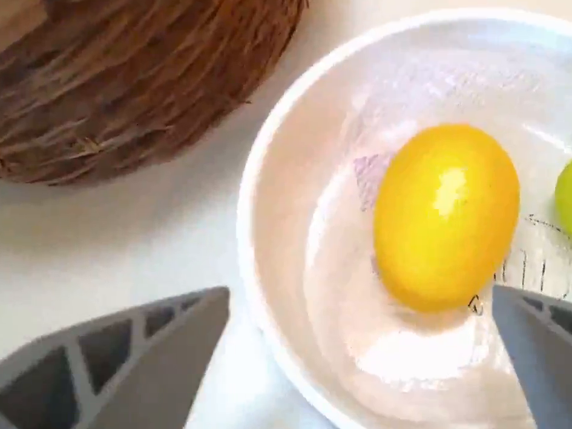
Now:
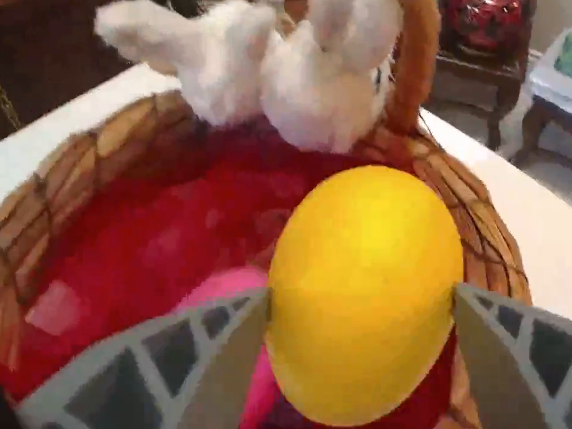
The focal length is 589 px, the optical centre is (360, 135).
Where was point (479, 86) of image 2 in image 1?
out of view
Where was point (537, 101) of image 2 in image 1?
out of view
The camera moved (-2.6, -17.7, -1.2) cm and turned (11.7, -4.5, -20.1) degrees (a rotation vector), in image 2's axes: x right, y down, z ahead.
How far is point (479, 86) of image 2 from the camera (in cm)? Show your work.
Match in image 1: out of view, so can't triangulate
Depth ≈ 143.4 cm
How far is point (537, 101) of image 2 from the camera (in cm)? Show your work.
Match in image 1: out of view, so can't triangulate
Depth ≈ 131.0 cm
